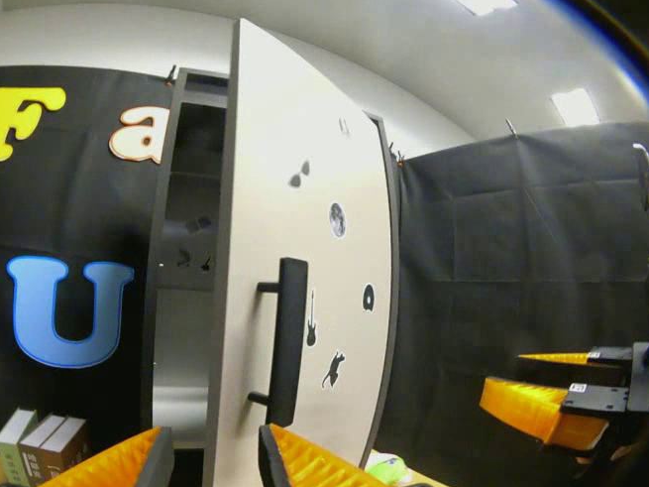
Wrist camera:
Roughly how far is pixel 90,64 from pixel 58,106 in the actual scene? Reply in plain English.

As the crow flies, pixel 90,64 to pixel 58,106 is 24.7 centimetres.

If I'm looking through this camera, how far away is pixel 283,452? Reply in plain English.

In this image, the depth of pixel 283,452 is roughly 10.3 centimetres.

Say the depth of pixel 90,64. Reply in plain English.

Along the camera's viewing axis, pixel 90,64 is 67.8 centimetres out.

what depth is pixel 9,106 at
Reply in plain English.

The distance between the lens and pixel 9,106 is 47.7 centimetres.

Pixel 58,106 and pixel 9,288: which is further from the camera? Reply in plain English.

Checking pixel 58,106 against pixel 9,288, the farther from the camera turns out to be pixel 58,106.

